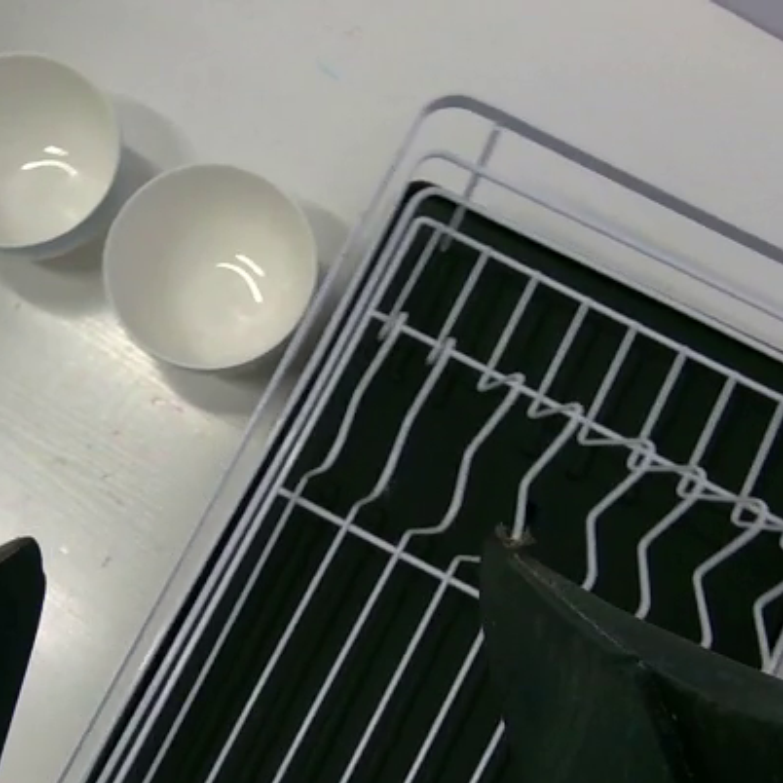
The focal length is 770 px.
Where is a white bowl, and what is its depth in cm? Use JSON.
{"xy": [211, 252], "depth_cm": 45.7}
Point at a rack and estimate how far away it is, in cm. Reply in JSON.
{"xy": [297, 768], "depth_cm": 39.4}
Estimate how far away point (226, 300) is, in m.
0.46
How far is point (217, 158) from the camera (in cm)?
49.2
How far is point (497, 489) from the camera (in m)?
0.41
